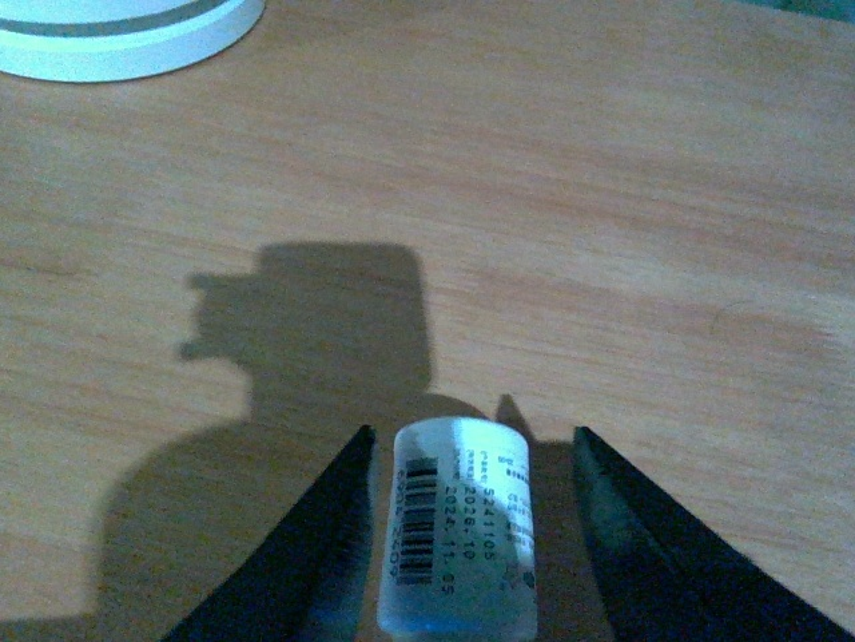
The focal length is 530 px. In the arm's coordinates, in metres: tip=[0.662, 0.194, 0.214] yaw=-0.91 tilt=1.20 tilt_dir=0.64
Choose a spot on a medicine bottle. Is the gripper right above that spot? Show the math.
Medicine bottle: pixel (457, 537)
Going straight down, the gripper lands at: (469, 446)
Gap right in the picture ~ -0.003 m
Gap up in the picture ~ -0.017 m
Picture right, in the arm's axes = (cos(yaw), sin(yaw)) = (cos(-0.91), sin(-0.91)) = (0.614, -0.790)
Picture up, in the arm's axes = (-sin(yaw), cos(yaw)) = (0.790, 0.614)
Move = gap right * picture right + gap up * picture up = -0.003 * (0.614, -0.790) + (-0.017) * (0.790, 0.614) = (-0.015, -0.008) m
Goal = tip + move = (0.662, 0.194) + (-0.015, -0.008) = (0.647, 0.186) m
Length of the move = sqrt((-0.015)**2 + (-0.008)**2) = 0.017 m
Lined up (within 0.02 m)? 0.017 < 0.02, so yes
